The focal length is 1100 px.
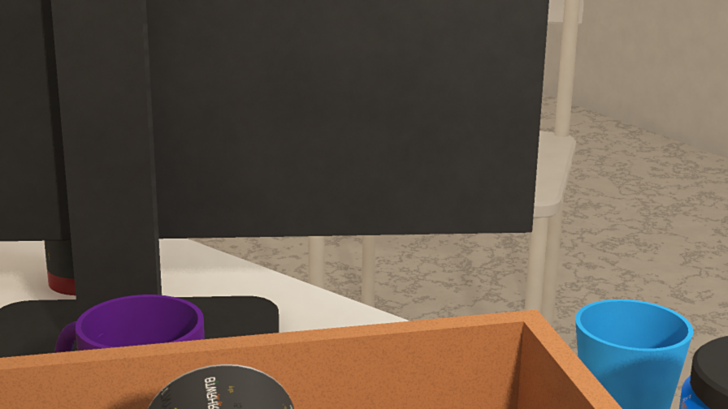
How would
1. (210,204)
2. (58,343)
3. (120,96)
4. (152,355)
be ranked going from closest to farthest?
(152,355) → (58,343) → (120,96) → (210,204)

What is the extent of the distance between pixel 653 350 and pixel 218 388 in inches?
12.52

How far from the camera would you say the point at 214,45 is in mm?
719

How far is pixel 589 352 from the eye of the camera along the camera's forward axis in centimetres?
68.3

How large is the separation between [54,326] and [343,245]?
196.8 centimetres

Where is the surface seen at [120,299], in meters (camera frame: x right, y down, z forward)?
(-0.141, 0.055, 0.636)

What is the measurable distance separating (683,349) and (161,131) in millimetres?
366

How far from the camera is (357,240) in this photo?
2.814m

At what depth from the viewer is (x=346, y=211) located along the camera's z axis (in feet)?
2.517

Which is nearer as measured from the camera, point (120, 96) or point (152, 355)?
point (152, 355)

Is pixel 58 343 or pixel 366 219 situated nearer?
pixel 58 343

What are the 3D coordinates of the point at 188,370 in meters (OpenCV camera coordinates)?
(-0.089, 0.085, 0.560)

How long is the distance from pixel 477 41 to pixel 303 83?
12.0 centimetres

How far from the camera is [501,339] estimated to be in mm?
596

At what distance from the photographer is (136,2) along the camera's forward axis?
0.679 metres

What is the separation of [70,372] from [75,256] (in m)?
0.201

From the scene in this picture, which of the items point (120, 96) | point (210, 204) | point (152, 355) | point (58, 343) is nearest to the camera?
point (152, 355)

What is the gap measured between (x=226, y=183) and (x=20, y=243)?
0.336 meters

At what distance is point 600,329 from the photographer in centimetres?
72.6

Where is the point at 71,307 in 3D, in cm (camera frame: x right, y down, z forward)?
(-22.8, 8.0, 85.4)

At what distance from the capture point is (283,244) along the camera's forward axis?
9.125 feet

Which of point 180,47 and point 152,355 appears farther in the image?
point 180,47

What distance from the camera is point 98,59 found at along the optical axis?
0.690 m
